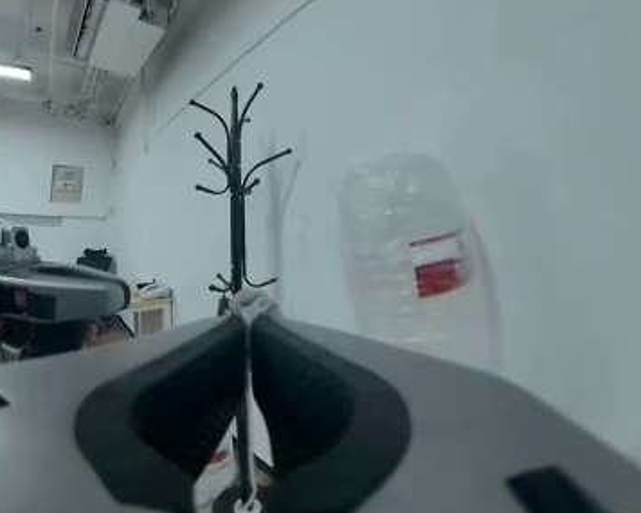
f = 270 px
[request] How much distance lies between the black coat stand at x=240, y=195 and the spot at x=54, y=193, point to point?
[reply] roughly 3.86 metres
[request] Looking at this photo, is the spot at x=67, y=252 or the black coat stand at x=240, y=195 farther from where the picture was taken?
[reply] the spot at x=67, y=252
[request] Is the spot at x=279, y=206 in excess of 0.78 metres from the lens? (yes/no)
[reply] yes
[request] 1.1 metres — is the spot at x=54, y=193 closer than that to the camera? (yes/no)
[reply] no
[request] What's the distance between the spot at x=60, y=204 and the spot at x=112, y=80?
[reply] roughly 1.98 metres
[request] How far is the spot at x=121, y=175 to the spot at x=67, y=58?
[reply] roughly 1.66 metres
